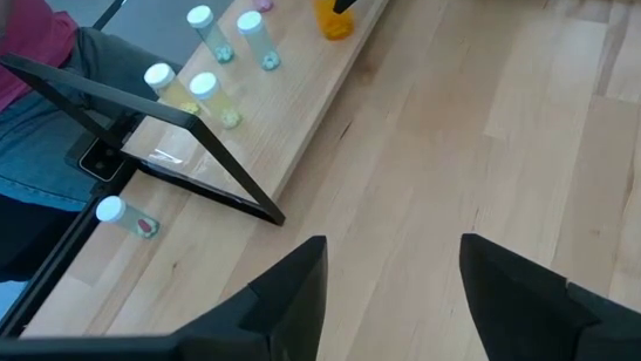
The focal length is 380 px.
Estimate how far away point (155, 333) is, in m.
0.372
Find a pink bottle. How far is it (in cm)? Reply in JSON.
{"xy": [263, 2], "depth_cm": 47.2}
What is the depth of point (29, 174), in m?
0.714
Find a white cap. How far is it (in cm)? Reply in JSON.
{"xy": [111, 208], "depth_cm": 36.8}
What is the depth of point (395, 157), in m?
0.411
